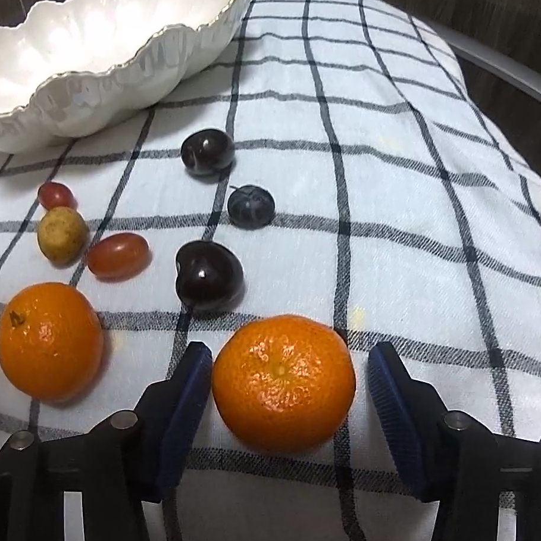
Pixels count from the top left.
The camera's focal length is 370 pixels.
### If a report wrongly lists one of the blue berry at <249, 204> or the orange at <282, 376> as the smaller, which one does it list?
the orange

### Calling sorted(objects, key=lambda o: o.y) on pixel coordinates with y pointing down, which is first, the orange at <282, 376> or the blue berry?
the blue berry

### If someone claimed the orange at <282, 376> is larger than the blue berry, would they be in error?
no

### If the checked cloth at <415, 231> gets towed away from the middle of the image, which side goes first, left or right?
right

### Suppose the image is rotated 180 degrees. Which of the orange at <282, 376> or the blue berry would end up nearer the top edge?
the orange

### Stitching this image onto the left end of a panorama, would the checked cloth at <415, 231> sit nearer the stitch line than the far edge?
yes

